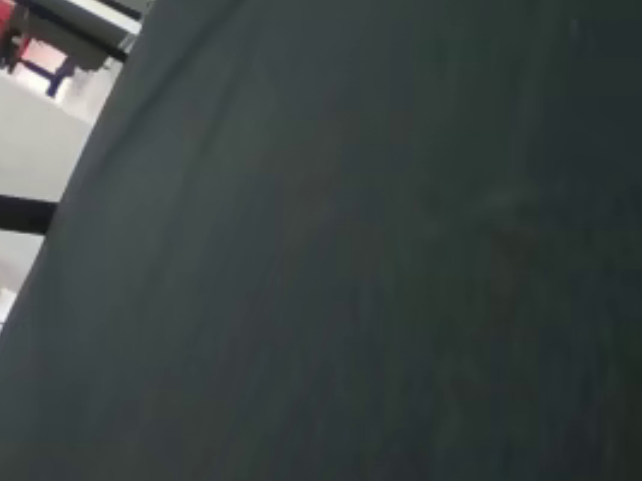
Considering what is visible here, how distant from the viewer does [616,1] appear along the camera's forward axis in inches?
10.46

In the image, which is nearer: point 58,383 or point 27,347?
point 58,383

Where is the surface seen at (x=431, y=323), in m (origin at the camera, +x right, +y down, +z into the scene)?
(0.020, 0.015, 0.267)

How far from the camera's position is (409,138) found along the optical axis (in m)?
0.328

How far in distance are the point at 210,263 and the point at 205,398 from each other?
0.072 meters

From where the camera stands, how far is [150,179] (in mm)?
585

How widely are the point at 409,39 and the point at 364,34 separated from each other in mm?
41

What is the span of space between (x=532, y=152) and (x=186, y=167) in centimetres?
27.7

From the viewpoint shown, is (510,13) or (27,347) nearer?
(510,13)

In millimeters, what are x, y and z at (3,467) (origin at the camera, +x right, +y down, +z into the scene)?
(-119, 86, 553)

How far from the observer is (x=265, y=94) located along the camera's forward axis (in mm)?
474

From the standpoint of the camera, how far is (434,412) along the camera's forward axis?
0.817ft

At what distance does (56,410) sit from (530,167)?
299 mm

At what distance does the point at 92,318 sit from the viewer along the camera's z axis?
0.547 metres

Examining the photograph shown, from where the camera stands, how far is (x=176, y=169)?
546 mm

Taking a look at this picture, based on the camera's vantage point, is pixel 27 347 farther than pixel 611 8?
Yes

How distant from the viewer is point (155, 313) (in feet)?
1.513

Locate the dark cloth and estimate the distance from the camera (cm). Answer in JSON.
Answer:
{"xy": [568, 229], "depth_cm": 23.8}
